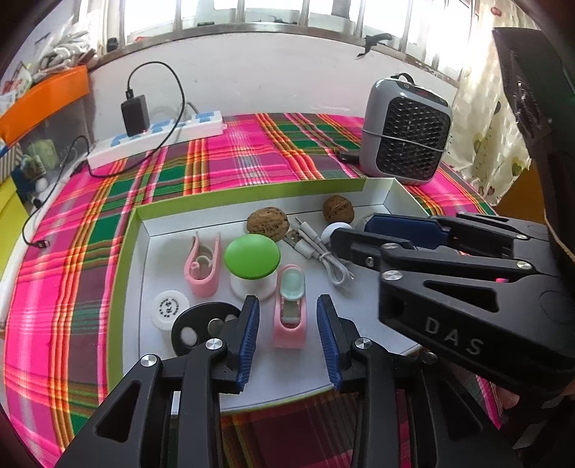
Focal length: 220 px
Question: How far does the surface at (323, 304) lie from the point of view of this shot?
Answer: 10.8 centimetres.

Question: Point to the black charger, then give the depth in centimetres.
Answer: (135, 116), 25.1 centimetres

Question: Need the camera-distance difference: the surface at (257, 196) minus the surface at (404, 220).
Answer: 4.4 centimetres.

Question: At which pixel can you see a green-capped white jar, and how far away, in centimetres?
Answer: (252, 257), 12.7 centimetres

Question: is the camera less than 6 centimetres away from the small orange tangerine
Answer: I don't see the small orange tangerine anywhere in the frame.

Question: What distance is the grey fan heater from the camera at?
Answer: 21.2 centimetres.

